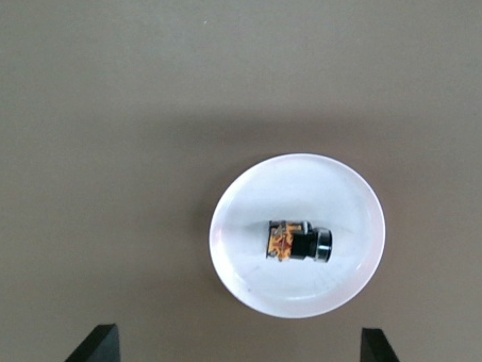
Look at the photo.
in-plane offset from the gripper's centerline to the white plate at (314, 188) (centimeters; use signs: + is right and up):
(5.9, 2.7)
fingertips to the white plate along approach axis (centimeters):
27.5
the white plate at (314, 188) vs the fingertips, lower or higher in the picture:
higher
